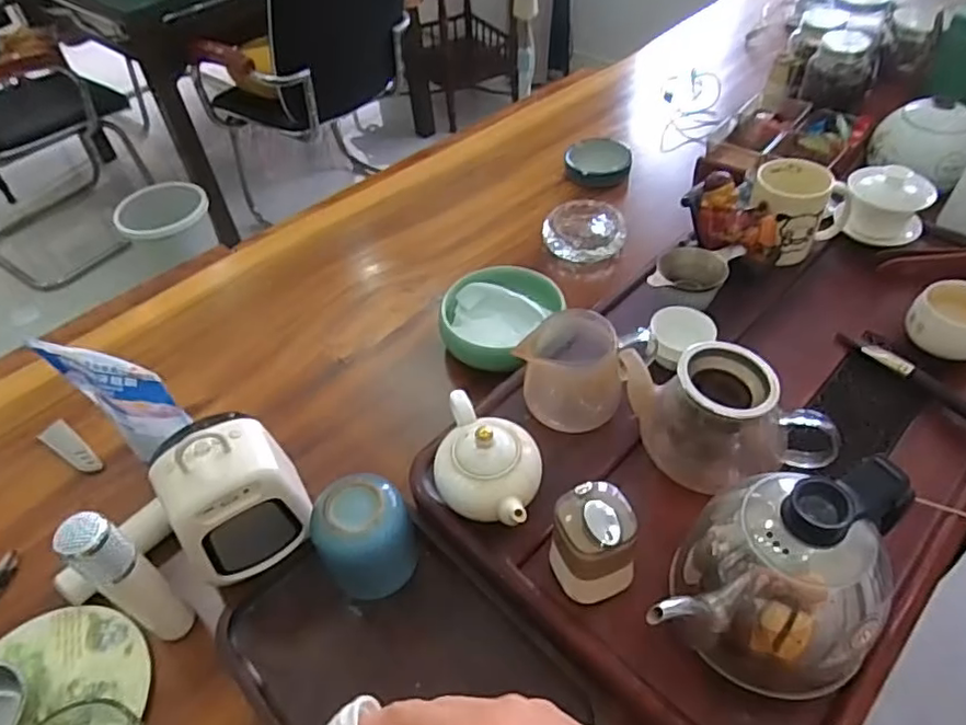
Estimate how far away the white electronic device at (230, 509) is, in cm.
55.9
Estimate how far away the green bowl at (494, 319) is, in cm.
76.1
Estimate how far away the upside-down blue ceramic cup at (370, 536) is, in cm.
54.7
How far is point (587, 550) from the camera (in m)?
0.470
